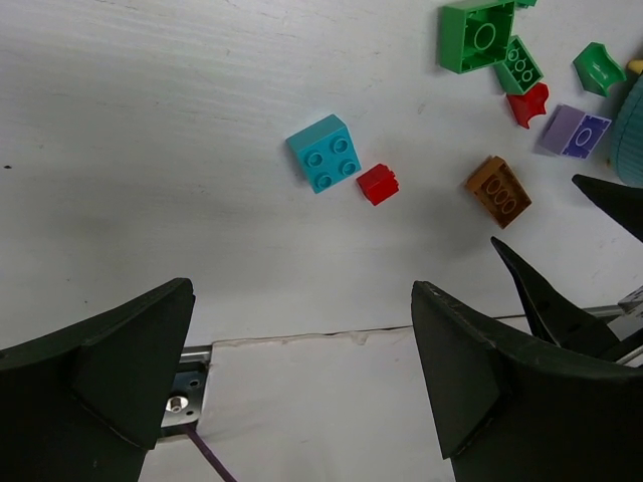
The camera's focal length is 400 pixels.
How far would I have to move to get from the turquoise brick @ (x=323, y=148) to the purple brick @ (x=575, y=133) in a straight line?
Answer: 191 mm or so.
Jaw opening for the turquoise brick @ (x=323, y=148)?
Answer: I'd say 31 mm.
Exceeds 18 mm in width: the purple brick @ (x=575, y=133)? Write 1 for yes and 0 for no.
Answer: 1
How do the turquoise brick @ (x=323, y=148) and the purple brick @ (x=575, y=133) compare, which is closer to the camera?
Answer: Closer: the turquoise brick
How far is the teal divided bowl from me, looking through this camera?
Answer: Roughly 282 mm from the viewpoint.
